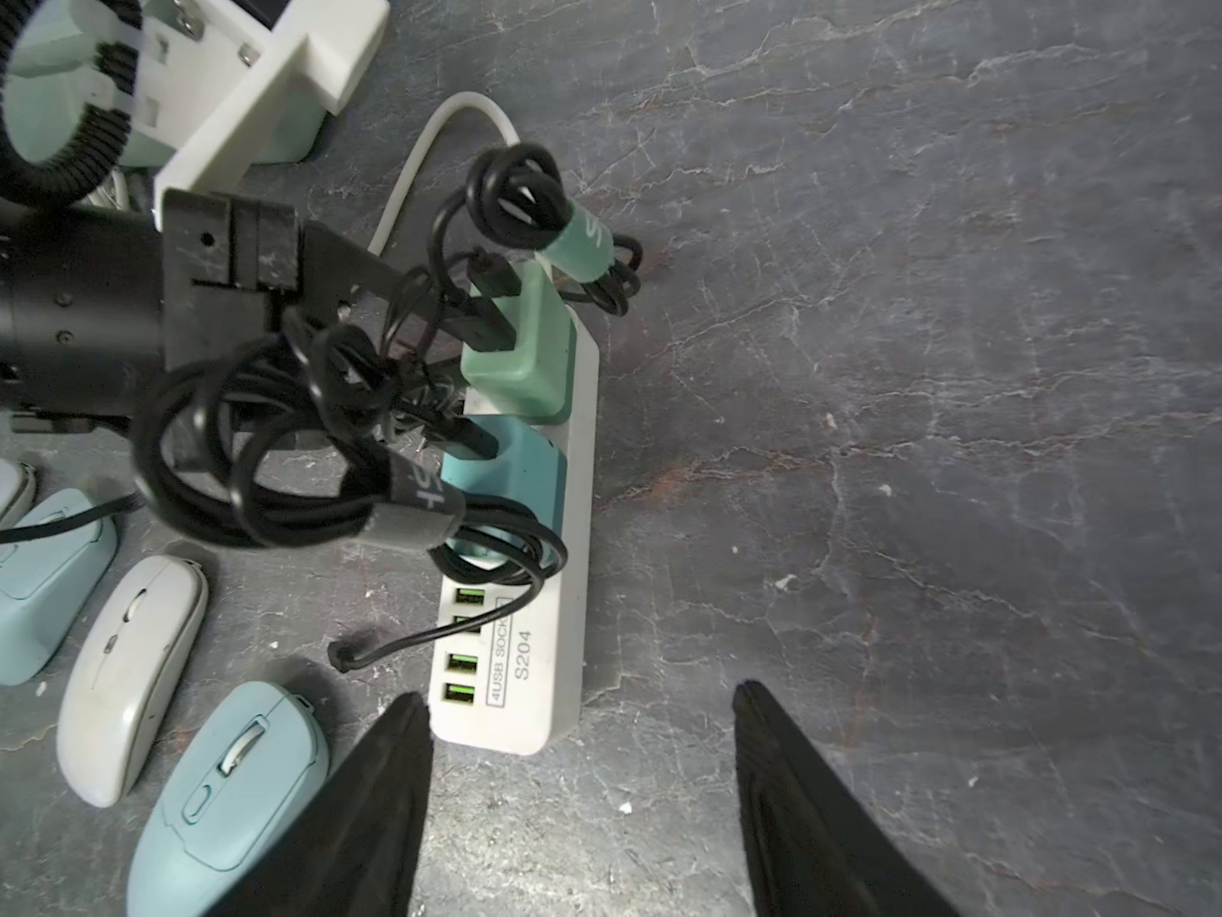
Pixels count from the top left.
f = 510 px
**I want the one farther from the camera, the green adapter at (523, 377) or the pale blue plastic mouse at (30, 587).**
The pale blue plastic mouse

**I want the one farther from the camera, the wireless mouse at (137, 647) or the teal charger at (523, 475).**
The wireless mouse

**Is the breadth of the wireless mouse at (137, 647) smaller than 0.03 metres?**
No

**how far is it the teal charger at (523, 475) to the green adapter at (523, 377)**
0.028 metres

